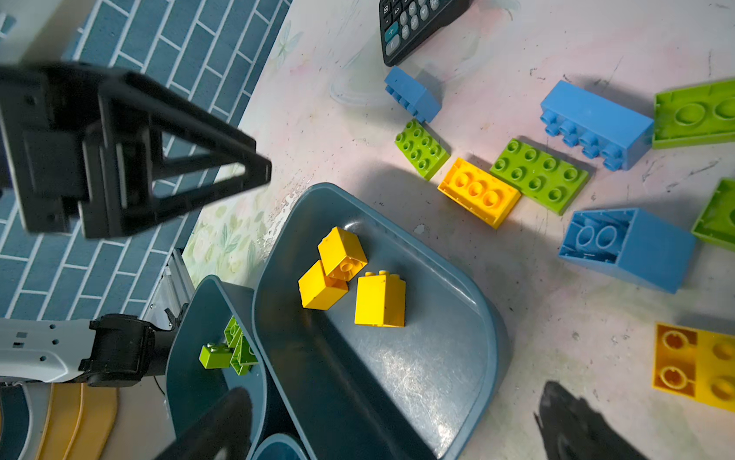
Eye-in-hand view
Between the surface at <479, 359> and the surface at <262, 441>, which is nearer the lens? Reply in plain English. The nearer one is the surface at <479, 359>.
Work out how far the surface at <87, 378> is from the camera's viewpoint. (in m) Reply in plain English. Estimated at 0.413 metres.
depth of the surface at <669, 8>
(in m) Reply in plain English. Approximately 0.189 metres.
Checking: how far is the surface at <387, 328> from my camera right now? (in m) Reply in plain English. Roughly 0.274 metres from the viewpoint.
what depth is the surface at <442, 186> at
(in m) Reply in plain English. Looks like 0.263 metres.
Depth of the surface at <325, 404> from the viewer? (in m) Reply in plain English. It's roughly 0.254 metres from the lens.
